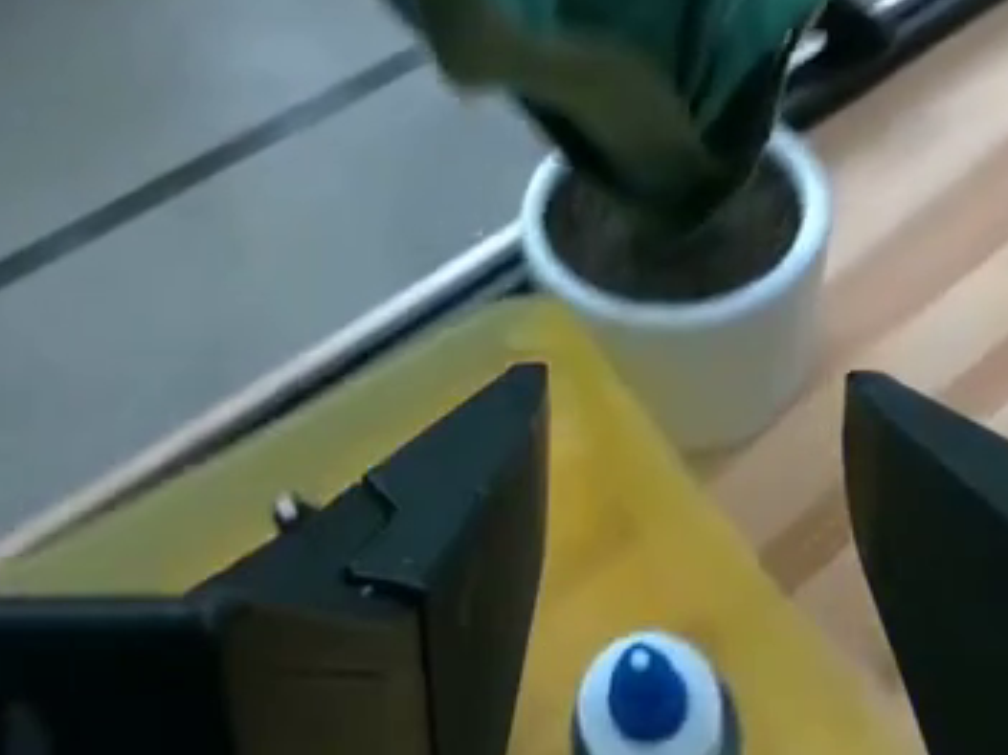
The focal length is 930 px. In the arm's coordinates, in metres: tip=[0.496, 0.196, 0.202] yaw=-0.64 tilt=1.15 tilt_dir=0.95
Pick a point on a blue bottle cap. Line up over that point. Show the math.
Blue bottle cap: at (644, 701)
Spot straight below the gripper: (710, 706)
Gap right in the image ≈ -0.012 m
Gap up in the image ≈ -0.001 m
Image right, in the arm's axes = (cos(yaw), sin(yaw)) = (cos(-0.64), sin(-0.64)) = (0.802, -0.597)
Image up, in the arm's axes = (-sin(yaw), cos(yaw)) = (0.597, 0.802)
Move = gap right × image right + gap up × image up = -0.012 × (0.802, -0.597) + (-0.001) × (0.597, 0.802) = (-0.010, 0.006) m
Target = tip + move = (0.496, 0.196) + (-0.010, 0.006) = (0.486, 0.202) m
Length of the move = √((-0.010)² + 0.006²) = 0.012 m
Already lined up (within 0.02 m)? 0.012 < 0.02, so yes
